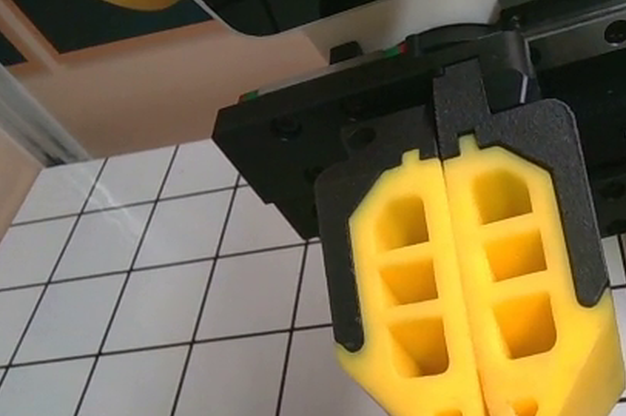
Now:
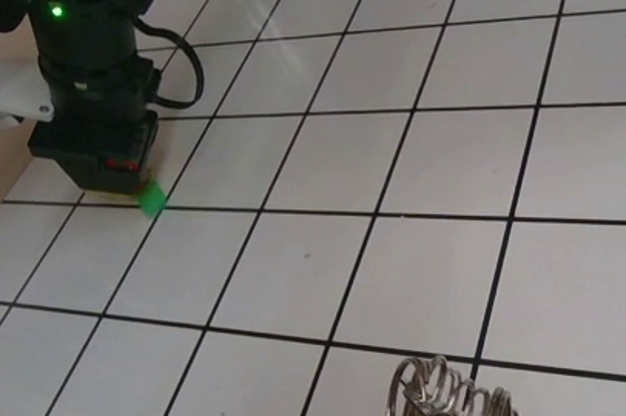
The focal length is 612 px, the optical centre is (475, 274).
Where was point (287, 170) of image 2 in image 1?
[183, 402]
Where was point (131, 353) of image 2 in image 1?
out of view
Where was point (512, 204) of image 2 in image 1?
hidden
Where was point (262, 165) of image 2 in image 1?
[158, 400]
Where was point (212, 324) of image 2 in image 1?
out of view
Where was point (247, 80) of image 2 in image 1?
[128, 313]
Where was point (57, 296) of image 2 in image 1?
out of view
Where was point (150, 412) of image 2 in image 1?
out of view
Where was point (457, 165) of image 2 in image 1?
[338, 379]
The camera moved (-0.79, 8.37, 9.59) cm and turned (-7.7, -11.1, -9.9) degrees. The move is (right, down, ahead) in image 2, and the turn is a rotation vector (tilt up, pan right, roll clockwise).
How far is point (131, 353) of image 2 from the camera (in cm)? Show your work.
Match in image 1: out of view, so can't triangulate
Depth ≈ 42.8 cm
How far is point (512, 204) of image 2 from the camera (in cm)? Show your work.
Match in image 1: hidden, so can't triangulate
Depth ≈ 40.5 cm
